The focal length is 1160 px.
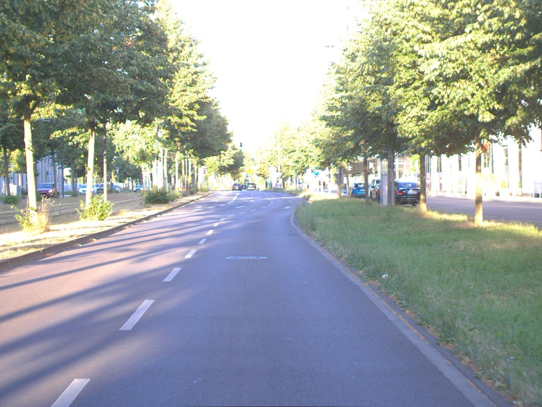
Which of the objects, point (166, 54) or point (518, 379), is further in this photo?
point (166, 54)

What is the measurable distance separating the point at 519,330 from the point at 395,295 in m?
4.51

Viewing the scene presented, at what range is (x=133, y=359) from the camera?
413 inches

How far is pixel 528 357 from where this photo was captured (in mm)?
8444

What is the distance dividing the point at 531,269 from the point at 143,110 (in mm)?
24032

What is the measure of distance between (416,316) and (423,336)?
4.49 ft

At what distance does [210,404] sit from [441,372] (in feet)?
7.96

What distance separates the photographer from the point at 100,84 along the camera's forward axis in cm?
3285

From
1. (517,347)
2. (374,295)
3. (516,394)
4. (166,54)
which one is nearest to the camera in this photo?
(516,394)

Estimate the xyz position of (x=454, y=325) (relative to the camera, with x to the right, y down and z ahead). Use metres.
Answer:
(1.71, 1.12, 10.82)

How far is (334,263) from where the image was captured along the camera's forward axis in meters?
23.5

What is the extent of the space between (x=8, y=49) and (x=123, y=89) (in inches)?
458

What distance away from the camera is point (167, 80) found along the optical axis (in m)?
42.1

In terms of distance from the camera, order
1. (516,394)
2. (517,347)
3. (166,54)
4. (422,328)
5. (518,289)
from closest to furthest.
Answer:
1. (516,394)
2. (517,347)
3. (422,328)
4. (518,289)
5. (166,54)

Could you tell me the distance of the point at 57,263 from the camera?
2365 centimetres

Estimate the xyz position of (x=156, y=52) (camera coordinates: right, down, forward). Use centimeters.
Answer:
(-412, -540, 4179)

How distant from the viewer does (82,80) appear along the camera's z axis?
30.3m

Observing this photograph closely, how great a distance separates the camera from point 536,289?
15.3 meters

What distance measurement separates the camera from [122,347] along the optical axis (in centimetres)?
1128

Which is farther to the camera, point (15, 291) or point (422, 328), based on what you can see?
point (15, 291)

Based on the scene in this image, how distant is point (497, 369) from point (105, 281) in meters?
10.8

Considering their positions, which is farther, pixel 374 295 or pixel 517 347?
pixel 374 295

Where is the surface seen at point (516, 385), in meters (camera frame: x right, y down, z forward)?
(1.83, 1.34, 8.65)
